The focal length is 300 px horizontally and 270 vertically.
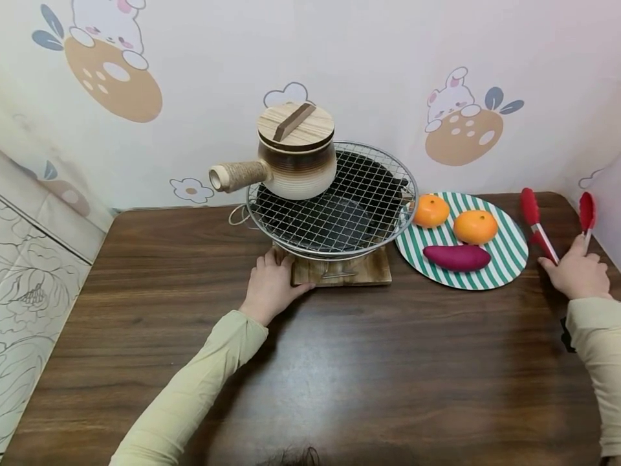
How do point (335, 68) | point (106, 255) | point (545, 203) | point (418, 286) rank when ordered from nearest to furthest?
point (418, 286), point (106, 255), point (545, 203), point (335, 68)

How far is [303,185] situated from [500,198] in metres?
0.486

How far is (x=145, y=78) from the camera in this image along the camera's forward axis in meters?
0.420

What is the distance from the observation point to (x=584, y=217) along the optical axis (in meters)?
0.573

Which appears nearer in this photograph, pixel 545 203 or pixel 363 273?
pixel 363 273

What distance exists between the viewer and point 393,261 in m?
0.573

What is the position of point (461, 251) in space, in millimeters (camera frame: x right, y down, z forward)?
(264, 36, 521)

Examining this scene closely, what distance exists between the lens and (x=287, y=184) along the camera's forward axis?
0.414 metres

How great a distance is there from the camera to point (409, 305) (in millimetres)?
521

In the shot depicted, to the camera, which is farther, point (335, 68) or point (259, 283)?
point (335, 68)

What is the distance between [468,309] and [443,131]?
1.151 feet

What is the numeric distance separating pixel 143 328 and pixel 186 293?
3.57 inches

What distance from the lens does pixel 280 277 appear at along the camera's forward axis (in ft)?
1.557

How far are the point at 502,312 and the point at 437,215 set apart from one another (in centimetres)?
22.1

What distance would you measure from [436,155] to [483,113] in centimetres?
10.3

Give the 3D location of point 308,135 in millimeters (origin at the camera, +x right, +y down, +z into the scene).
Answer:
(-2, -134, 373)

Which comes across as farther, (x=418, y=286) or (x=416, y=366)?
(x=418, y=286)

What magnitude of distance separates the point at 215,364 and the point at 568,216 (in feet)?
2.463

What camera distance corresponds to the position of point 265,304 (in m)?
0.439

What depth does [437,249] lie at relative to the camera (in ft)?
1.768

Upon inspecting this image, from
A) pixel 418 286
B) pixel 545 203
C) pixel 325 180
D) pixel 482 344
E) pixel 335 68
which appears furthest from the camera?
pixel 335 68

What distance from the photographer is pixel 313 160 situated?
40.5 centimetres

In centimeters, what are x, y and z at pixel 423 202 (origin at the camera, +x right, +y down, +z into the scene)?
(22.0, -6.6, 58.1)
